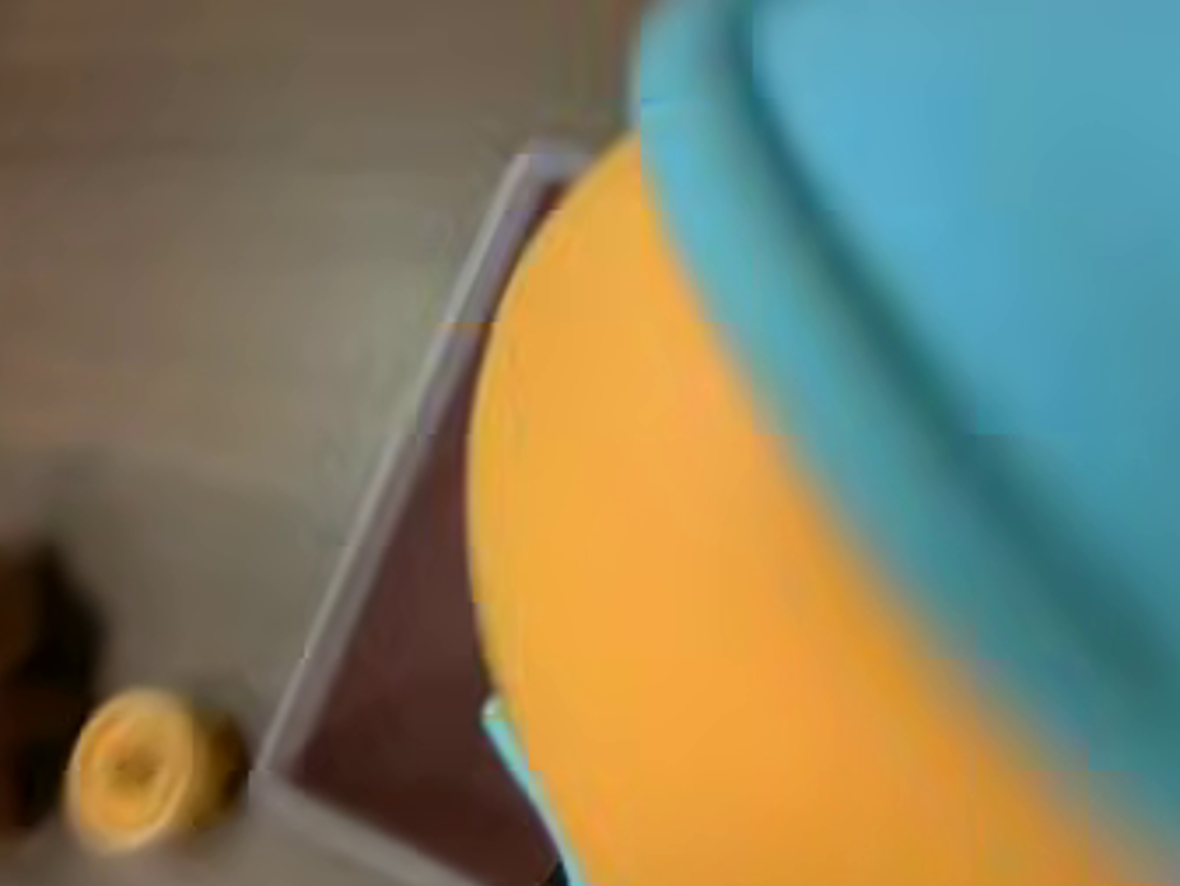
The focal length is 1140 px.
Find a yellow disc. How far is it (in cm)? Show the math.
Position in the image: (148, 765)
Edge pixels: (150, 691), (150, 842)
Span in the image = 842 - 691 = 151 px
Actual span: about 5.2 cm
Depth = focal length * actual span / span in the image = 1140 * 5.2 / 151 = 39.3 cm
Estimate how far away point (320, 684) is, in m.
0.408
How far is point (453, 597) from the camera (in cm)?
40.4
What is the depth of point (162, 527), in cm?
44.8
